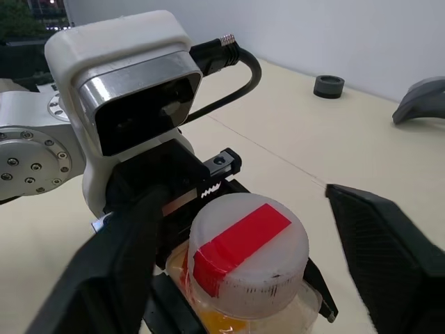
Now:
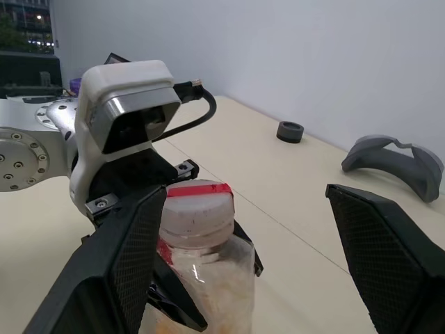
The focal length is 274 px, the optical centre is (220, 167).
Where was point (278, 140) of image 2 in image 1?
[316, 98]
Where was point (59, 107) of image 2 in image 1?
moved
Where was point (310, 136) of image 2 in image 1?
[351, 88]
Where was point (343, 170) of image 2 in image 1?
[394, 123]
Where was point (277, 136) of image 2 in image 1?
[315, 93]
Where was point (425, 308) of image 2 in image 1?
on the gripper
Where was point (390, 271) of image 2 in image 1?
on the gripper
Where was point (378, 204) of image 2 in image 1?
on the gripper
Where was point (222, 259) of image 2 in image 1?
moved
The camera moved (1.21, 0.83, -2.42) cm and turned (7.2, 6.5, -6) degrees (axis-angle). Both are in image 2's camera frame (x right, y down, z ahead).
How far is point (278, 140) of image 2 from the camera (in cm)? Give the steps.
Same point in image 1: (316, 98)
Lens distortion: small
With the camera's turn undone = (316, 98) rotated by (-7.2, -6.5, 6) degrees = (285, 143)
Parallax in x = 285 - 278 = 7 px, too small to triangulate
Depth by eye ≈ 64.4 cm
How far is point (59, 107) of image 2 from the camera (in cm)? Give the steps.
Same point in image 1: it moved, so can't triangulate
Depth by eye ≈ 20.5 cm
